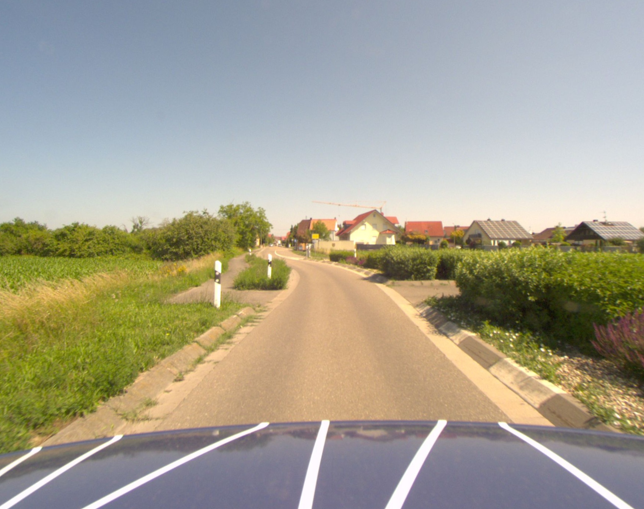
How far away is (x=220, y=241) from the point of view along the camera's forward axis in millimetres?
44573

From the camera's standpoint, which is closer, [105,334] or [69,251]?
[105,334]

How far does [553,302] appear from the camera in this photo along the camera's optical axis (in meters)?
5.02

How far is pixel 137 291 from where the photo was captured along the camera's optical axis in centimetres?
1051

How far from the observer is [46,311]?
19.4 feet

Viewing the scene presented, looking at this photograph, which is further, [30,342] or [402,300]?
[402,300]

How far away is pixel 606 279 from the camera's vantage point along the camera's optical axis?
4.70 metres

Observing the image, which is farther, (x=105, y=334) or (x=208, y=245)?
(x=208, y=245)

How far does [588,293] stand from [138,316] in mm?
8074

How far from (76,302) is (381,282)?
10.2 metres

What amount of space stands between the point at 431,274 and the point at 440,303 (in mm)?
4810

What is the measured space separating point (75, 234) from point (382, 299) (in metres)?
54.4

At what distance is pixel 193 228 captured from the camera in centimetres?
4488

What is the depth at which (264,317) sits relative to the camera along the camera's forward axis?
8.17 metres

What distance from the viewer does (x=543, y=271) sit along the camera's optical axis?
5.41 meters

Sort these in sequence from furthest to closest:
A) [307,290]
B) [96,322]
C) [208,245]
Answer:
1. [208,245]
2. [307,290]
3. [96,322]

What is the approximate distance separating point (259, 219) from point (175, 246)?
22.5m

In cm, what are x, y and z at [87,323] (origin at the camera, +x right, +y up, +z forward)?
(-435, -127, 649)

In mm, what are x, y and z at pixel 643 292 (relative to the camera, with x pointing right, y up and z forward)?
(4106, -487, 4364)

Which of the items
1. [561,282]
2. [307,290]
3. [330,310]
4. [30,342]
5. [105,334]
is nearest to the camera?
[30,342]

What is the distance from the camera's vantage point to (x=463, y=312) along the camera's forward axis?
7.09 metres

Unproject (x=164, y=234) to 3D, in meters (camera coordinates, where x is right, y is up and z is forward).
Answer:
(-20.69, 2.64, 45.70)

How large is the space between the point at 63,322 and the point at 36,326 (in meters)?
0.32
